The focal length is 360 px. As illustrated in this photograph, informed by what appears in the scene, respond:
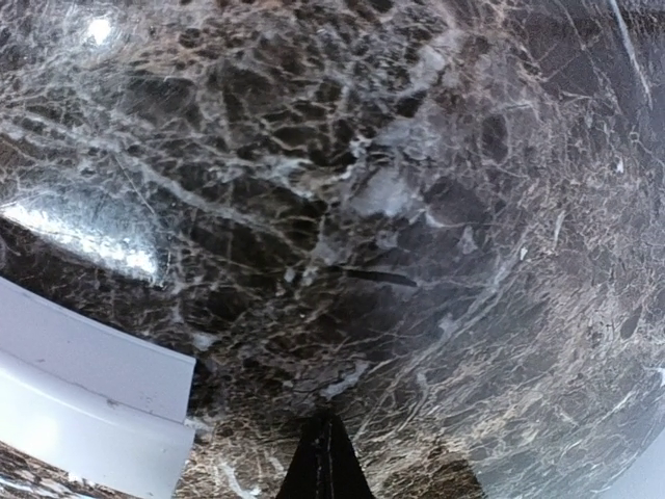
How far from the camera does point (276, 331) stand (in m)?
0.079

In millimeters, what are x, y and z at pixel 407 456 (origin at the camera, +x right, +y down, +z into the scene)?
(30, 74, 110)

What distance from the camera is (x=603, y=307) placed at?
0.101m

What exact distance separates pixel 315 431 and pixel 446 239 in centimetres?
5.7

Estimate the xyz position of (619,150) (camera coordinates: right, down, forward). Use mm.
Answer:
(88, -29, 77)

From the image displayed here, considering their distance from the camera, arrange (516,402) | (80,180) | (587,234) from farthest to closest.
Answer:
(516,402), (587,234), (80,180)

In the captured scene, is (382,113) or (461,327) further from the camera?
(461,327)

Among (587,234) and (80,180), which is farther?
(587,234)

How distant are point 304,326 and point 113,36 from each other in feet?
0.239

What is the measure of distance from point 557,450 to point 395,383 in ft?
0.457

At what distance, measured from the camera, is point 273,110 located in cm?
6.1

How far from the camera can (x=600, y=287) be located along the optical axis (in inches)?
3.80

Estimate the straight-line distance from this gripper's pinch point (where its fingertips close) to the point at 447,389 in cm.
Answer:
3.9

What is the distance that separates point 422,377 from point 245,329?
52 millimetres

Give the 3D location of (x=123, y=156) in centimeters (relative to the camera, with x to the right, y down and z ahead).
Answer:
(-3.8, -1.8, 5.8)

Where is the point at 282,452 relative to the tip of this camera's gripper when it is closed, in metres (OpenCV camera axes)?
(-0.013, 0.011, 0.004)

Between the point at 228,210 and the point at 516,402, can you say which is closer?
the point at 228,210

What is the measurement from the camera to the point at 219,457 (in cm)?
9.5

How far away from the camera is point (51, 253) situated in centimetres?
6.2

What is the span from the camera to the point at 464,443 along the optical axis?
0.376 ft

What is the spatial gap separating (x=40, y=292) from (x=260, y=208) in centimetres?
5.7

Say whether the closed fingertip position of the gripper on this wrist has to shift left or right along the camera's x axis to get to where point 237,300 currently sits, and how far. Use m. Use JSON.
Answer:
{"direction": "left", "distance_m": 0.019}

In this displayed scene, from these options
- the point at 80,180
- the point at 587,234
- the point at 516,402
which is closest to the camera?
the point at 80,180

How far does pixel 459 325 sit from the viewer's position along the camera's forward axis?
8.8 cm

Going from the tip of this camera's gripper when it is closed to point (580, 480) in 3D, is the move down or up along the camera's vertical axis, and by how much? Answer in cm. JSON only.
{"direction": "down", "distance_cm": 12.9}

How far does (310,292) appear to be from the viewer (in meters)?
0.077
